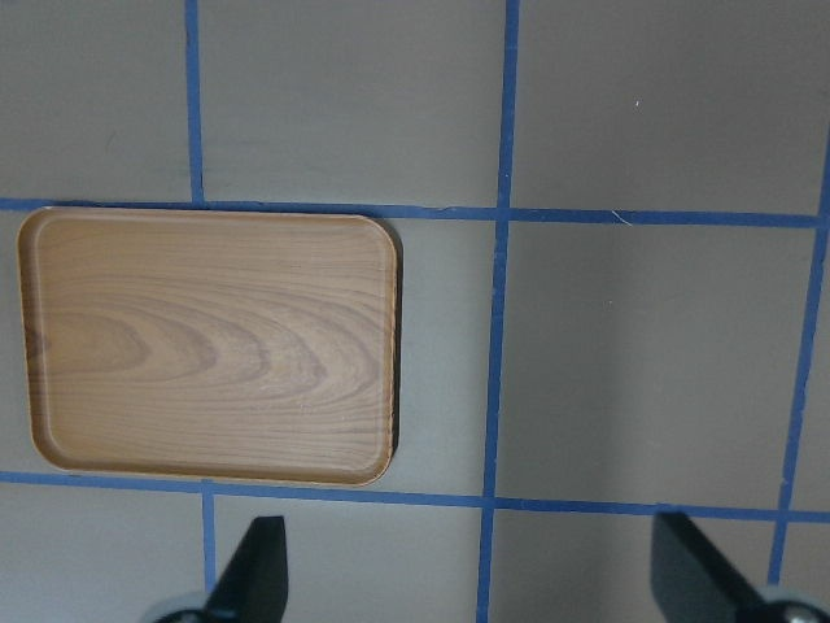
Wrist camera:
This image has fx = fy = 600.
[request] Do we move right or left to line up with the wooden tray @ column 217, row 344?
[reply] left
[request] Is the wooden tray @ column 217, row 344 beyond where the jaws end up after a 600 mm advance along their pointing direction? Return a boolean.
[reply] false
